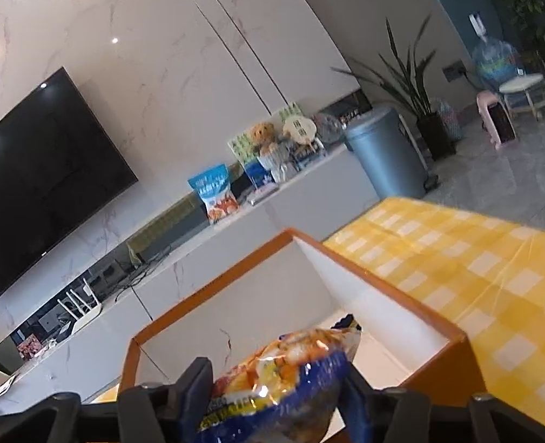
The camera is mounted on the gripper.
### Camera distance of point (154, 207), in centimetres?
192

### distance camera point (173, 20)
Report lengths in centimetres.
177

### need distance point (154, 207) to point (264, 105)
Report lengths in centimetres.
72

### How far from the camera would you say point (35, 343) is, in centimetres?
191

